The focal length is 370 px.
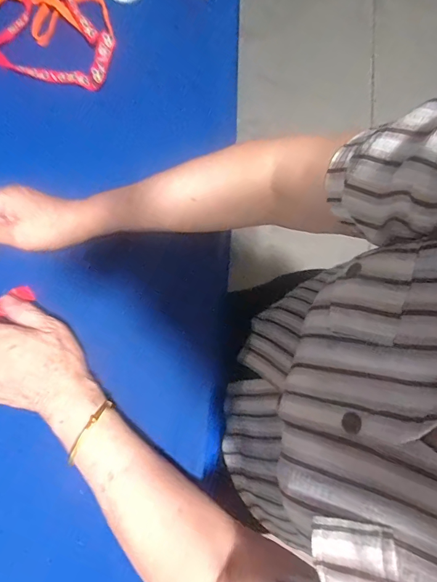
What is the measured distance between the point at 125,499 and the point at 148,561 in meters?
0.049

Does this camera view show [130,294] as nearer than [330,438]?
No

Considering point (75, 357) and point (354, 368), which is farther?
point (75, 357)

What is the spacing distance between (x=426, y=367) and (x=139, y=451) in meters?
0.256

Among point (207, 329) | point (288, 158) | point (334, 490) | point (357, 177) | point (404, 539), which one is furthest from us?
point (207, 329)

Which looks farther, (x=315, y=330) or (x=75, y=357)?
(x=75, y=357)

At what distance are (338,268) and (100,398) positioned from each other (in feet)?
1.170

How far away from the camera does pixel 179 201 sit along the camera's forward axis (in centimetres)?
38.5

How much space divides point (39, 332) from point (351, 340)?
11.49 inches

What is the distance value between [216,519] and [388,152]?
335mm

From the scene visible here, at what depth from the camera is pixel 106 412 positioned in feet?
1.165

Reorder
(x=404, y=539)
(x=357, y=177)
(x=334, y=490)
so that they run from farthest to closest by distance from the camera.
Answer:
1. (x=357, y=177)
2. (x=334, y=490)
3. (x=404, y=539)

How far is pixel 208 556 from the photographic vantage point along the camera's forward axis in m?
0.309

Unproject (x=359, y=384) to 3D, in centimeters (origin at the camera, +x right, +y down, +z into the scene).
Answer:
(9.3, 6.2, 25.4)

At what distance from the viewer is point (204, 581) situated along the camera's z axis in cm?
29.8

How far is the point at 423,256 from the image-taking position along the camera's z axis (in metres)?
0.240

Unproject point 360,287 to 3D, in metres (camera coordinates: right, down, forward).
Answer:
(0.098, -0.003, 0.263)

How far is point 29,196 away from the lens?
390mm

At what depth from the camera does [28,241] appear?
15.00 inches

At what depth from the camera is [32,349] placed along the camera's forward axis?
353 millimetres

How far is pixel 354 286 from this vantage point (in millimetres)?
269

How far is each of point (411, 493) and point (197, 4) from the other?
69.9 centimetres

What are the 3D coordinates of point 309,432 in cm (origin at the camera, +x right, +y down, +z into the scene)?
(6.3, 9.9, 26.7)
